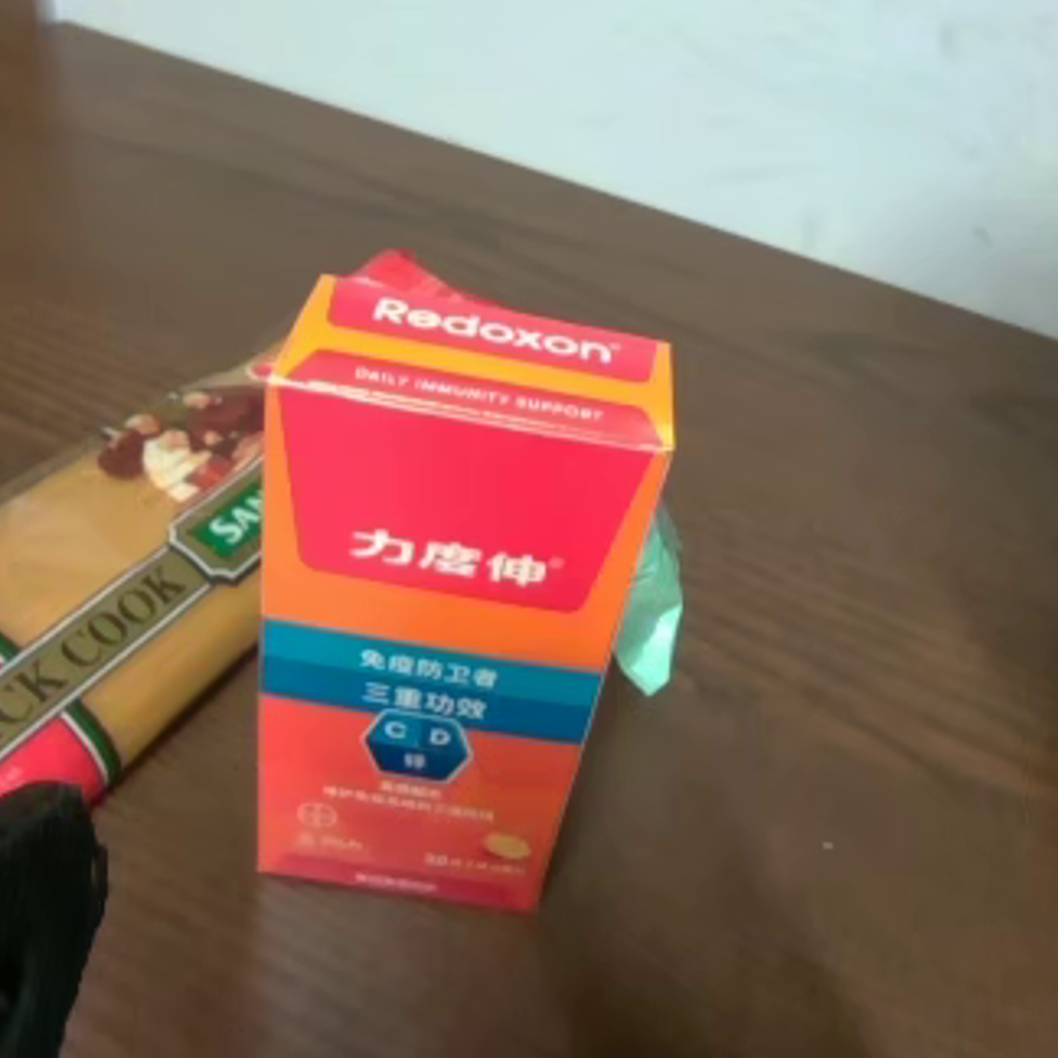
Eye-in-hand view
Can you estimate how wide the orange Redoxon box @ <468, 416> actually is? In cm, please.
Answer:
6.5 cm
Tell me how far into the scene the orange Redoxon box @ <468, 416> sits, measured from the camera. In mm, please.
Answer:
175 mm
